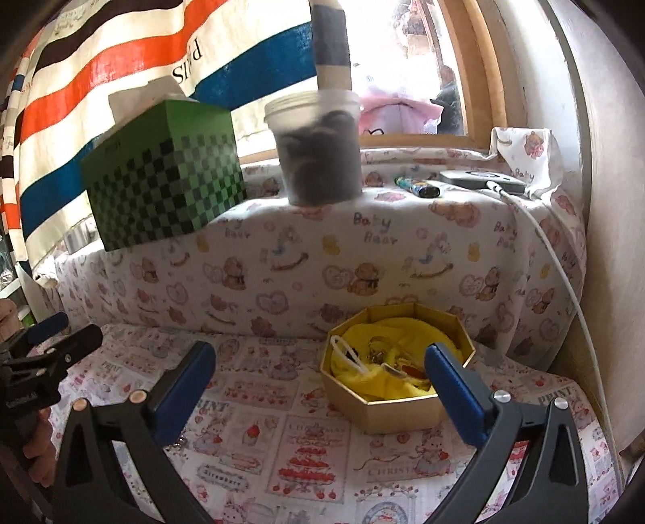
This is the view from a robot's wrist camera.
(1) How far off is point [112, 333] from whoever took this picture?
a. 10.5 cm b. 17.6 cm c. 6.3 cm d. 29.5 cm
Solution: d
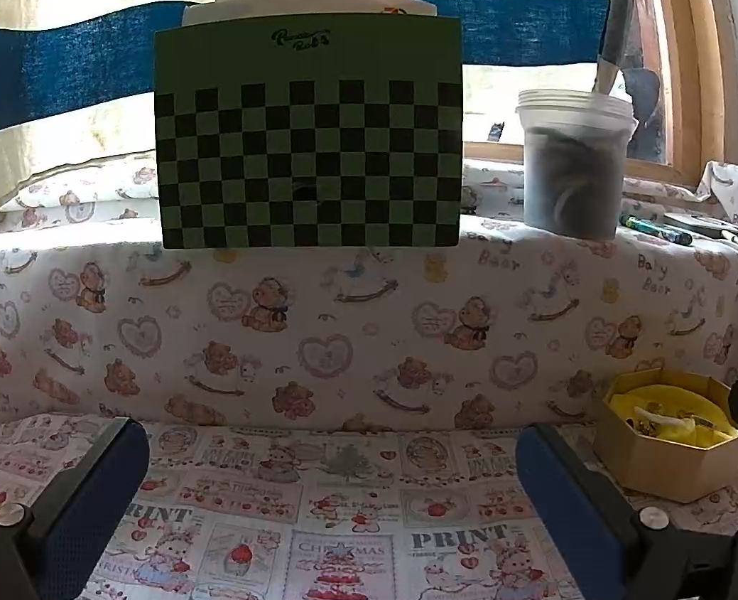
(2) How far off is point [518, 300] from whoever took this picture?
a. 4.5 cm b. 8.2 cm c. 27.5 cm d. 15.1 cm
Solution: c
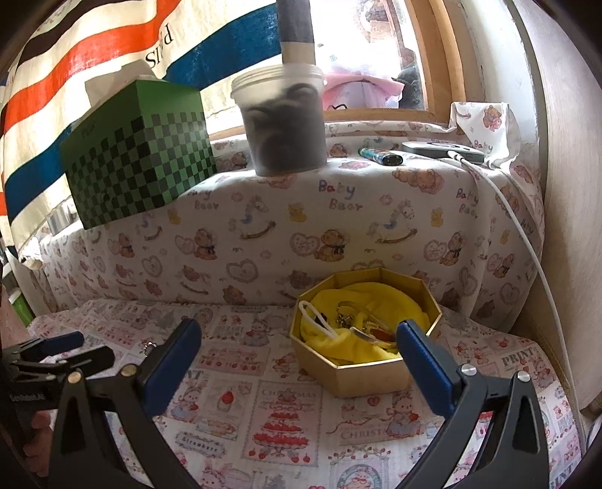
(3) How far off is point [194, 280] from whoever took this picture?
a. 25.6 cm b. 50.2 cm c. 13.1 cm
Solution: a
